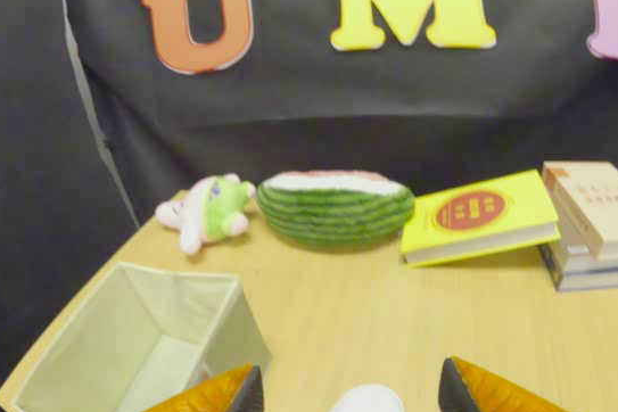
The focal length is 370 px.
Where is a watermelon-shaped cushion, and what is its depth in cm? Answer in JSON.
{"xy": [337, 207], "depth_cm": 63.6}
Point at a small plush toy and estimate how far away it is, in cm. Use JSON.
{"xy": [207, 211], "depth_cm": 71.3}
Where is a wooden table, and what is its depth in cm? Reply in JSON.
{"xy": [584, 354], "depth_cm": 42.3}
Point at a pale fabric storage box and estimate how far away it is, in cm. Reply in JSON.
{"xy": [140, 347], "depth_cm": 46.1}
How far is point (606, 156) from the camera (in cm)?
72.7
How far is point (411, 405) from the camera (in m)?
0.41
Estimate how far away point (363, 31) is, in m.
0.70
